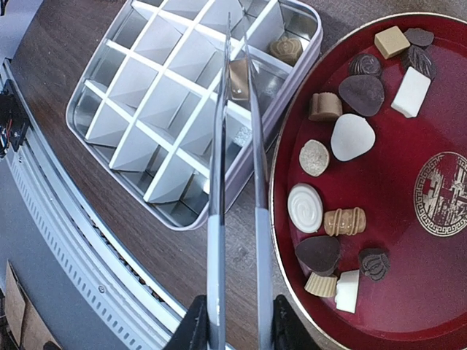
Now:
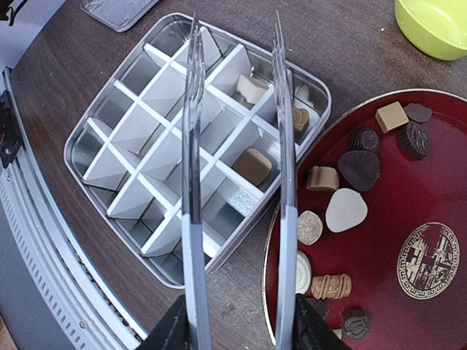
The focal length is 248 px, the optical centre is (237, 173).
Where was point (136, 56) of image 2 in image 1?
[126, 15]
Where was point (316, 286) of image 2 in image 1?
[328, 222]
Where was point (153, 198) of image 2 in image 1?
[158, 147]
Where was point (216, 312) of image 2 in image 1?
[228, 259]
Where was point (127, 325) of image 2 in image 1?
[144, 283]
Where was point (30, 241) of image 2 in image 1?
[46, 216]
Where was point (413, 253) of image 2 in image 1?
[429, 185]
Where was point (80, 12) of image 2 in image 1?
out of view
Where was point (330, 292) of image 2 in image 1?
[344, 227]
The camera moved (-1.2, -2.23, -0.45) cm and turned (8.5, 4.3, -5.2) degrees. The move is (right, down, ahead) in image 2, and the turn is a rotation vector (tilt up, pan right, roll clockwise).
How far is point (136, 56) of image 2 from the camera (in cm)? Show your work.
Same point in image 1: (126, 15)
Lens distortion: too large to triangulate
Depth ≈ 20.8 cm
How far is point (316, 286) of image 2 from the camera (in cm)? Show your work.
Same point in image 1: (328, 222)
Lens distortion: too large to triangulate
Depth ≈ 17.3 cm
